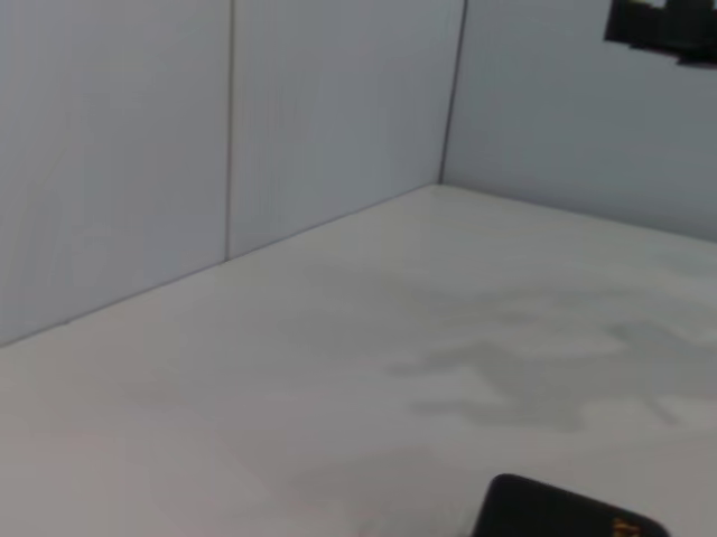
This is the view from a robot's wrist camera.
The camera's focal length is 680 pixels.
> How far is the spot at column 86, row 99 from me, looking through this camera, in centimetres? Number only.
38.5
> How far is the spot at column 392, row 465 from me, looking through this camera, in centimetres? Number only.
30.8
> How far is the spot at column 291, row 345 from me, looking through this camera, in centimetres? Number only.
40.5
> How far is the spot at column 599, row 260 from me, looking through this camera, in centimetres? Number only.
60.5
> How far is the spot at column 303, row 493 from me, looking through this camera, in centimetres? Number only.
28.6
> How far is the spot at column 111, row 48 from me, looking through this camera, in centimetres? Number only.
39.1
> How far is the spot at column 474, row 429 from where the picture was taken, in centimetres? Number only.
34.2
